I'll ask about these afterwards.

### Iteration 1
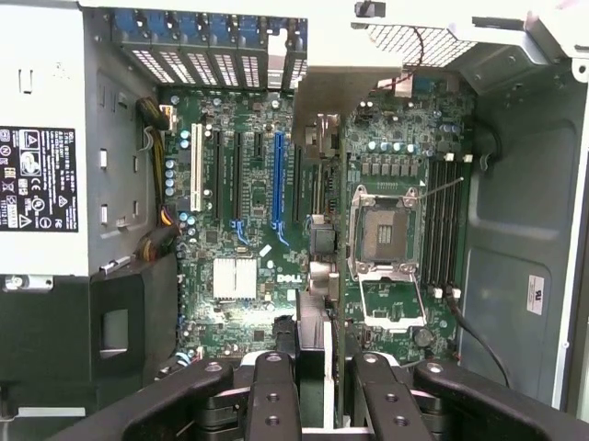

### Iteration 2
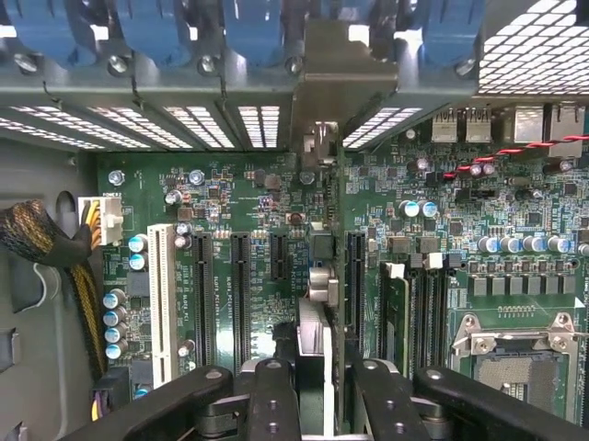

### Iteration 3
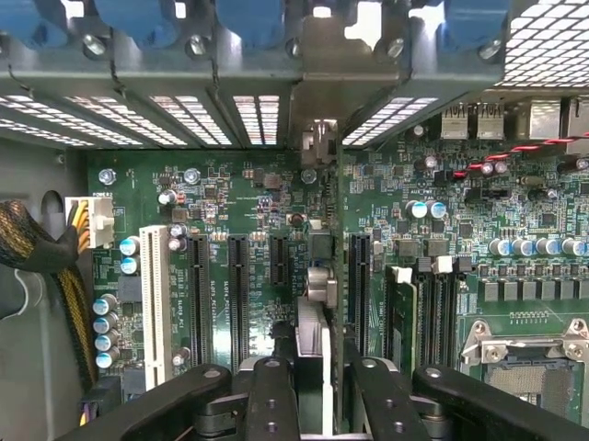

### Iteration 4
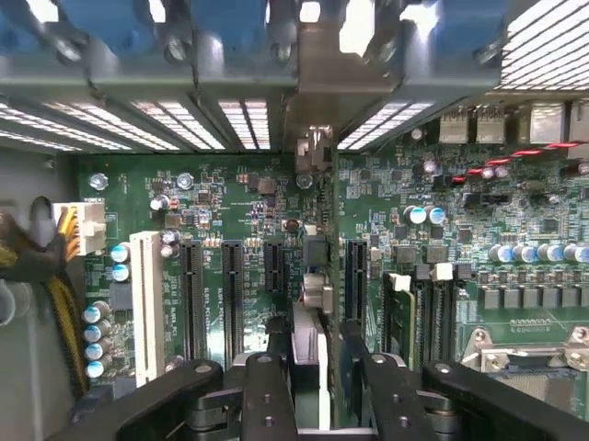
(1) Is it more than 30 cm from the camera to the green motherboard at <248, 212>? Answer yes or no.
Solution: no
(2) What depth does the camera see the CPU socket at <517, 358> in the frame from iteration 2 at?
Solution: 20.5 cm
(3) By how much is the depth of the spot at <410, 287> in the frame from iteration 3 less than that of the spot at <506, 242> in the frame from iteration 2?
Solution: 3.2 cm
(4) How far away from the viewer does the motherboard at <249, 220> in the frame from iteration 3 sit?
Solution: 18.4 cm
